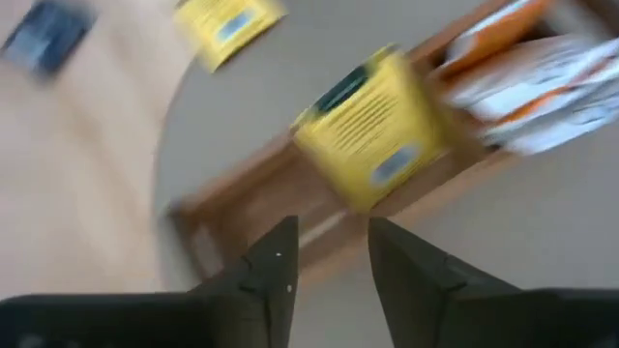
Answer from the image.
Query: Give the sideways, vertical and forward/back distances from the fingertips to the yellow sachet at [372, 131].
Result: Right: 2.6 cm, up: 1.7 cm and forward: 7.7 cm
